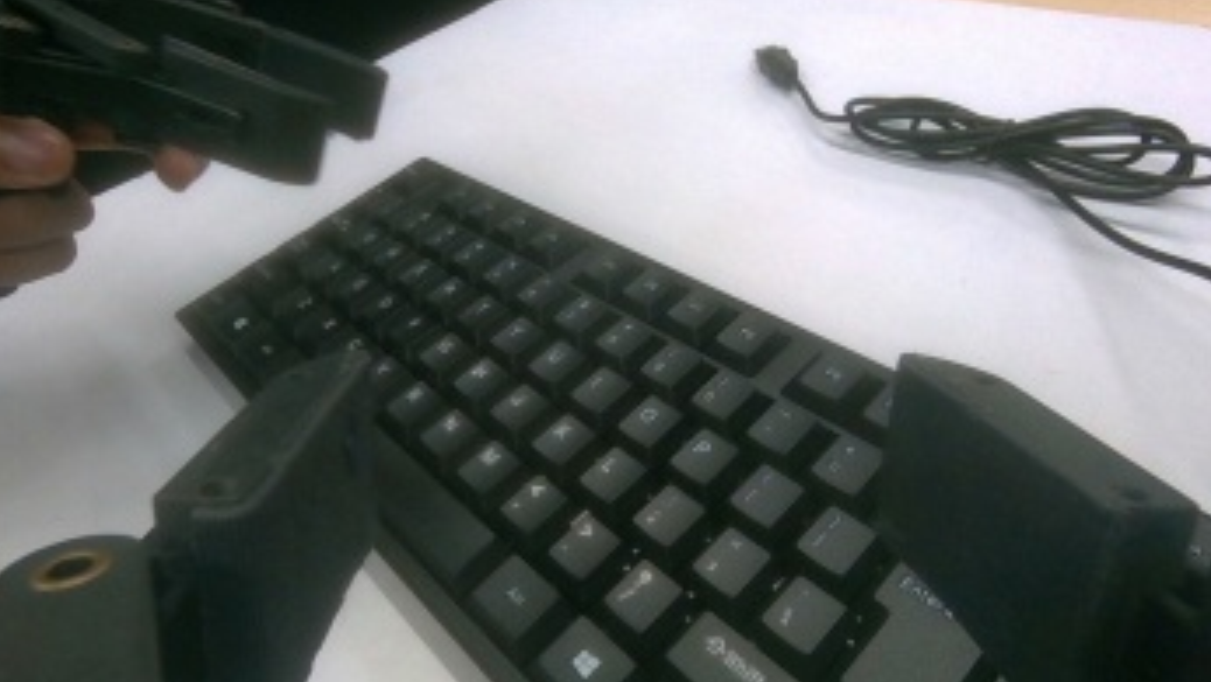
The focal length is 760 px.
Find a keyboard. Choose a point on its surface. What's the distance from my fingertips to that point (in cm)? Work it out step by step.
Where the fingertips would meet: pixel (619, 390), depth ≈ 11.2 cm
Keyboard: pixel (628, 438), depth ≈ 20.2 cm
Forward = object depth − fingertip depth = 20.2 − 11.2 = 9.0 cm
Right of the fingertips ≈ 1.0 cm
Down from the fingertips ≈ 1.8 cm
Straight-line distance = √(forward² + right² + down²) = √(9.0² + 1.0² + 1.8²) = 9.2 cm
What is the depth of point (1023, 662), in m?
0.075
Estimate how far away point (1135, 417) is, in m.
0.200
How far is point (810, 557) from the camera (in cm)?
16.7
